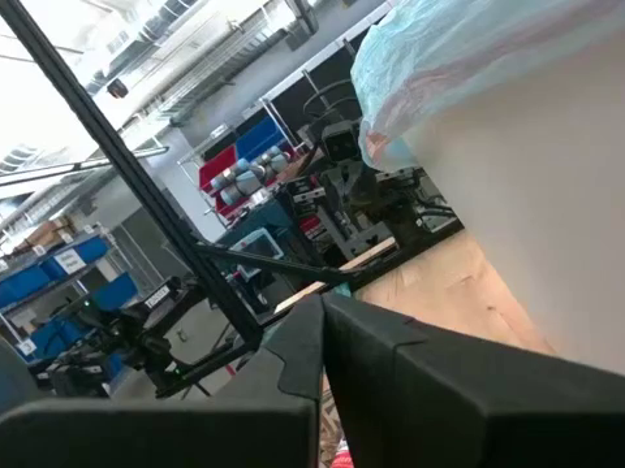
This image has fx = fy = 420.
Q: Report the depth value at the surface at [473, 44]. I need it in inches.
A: Approx. 6.7 inches
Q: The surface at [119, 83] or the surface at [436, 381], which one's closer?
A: The surface at [436, 381]
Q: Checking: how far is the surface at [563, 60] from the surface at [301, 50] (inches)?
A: Approx. 199.0 inches
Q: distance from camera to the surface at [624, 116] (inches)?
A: Approx. 7.0 inches
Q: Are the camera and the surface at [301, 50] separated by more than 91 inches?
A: Yes
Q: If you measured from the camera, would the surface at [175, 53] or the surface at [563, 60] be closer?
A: The surface at [563, 60]
